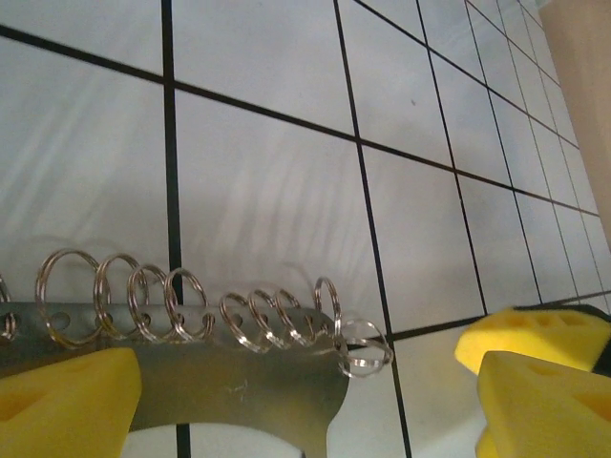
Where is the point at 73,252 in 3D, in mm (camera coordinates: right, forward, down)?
(-62, 101, 6)

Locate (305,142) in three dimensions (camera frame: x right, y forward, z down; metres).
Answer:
(0.001, 0.171, -0.040)

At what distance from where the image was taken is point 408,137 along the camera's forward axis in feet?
0.757

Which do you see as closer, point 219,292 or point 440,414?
point 219,292

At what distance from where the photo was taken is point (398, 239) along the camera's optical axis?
19.8cm

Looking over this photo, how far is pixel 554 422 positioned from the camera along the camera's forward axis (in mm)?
68

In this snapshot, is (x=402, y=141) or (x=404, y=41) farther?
(x=404, y=41)

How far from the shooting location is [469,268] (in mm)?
240

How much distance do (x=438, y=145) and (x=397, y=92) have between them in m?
0.047

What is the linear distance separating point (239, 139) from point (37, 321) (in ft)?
0.294

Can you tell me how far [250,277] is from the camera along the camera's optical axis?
0.443ft

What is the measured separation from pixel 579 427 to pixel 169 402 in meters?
0.096

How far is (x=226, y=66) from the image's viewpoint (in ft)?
0.499

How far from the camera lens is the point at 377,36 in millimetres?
238

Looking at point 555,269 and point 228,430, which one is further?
point 555,269

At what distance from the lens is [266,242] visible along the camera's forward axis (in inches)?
5.64

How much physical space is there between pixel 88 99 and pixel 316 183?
9.2cm
